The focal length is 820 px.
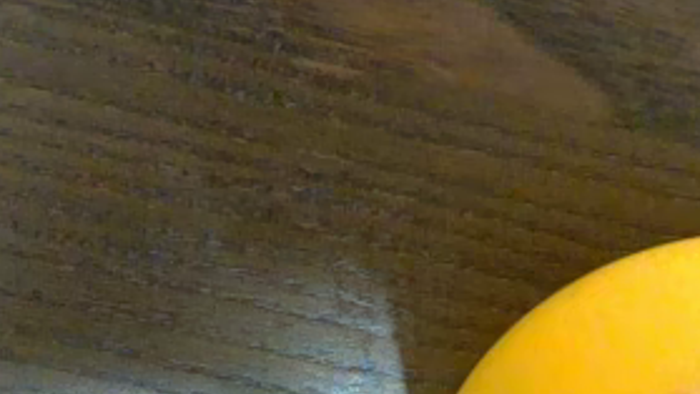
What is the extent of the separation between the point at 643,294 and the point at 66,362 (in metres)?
0.06

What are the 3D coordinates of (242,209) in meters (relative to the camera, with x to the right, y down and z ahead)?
(-0.012, 0.001, 0.090)

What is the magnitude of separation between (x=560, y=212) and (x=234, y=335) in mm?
40

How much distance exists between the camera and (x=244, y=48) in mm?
86

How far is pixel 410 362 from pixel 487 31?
3.9 cm

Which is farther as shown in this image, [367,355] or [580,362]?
[367,355]

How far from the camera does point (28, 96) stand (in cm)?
8.5

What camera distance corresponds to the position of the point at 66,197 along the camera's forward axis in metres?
0.09

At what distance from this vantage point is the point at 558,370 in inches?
2.75

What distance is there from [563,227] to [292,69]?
0.117 feet

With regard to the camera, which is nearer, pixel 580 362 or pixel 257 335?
pixel 580 362

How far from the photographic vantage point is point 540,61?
0.09 metres

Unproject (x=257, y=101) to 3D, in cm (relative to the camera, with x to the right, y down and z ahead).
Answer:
(-1.0, -1.0, 8.7)

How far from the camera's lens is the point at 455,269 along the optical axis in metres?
0.09

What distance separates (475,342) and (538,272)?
0.01 metres

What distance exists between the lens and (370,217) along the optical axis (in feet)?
0.30

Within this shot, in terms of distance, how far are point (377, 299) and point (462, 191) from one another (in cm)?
1.6

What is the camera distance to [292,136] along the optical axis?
0.09 m

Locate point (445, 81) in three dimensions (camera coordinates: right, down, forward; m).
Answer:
(0.010, -0.012, 0.088)

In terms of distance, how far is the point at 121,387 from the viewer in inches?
3.75
